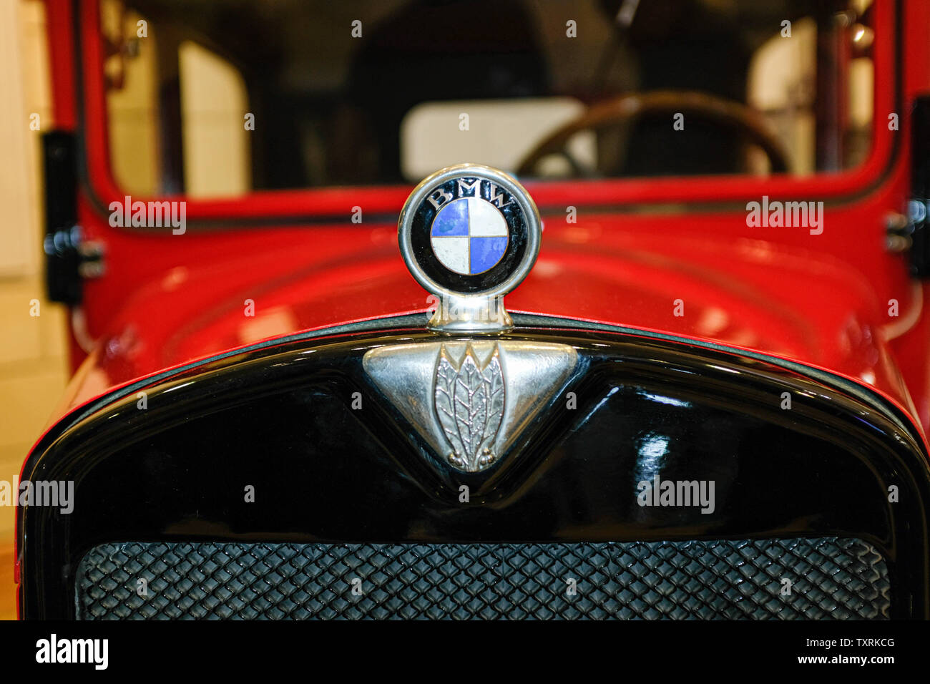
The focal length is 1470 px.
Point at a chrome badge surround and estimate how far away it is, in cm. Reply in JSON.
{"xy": [471, 392], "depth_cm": 70.8}
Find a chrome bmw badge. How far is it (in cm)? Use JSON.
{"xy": [468, 287], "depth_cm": 73.1}
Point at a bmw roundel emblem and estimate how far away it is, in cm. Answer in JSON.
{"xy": [468, 232], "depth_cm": 72.5}
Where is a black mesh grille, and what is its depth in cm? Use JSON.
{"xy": [483, 582], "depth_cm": 74.4}
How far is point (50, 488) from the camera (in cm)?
74.0
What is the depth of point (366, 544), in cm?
74.2
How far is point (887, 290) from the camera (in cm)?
100.9
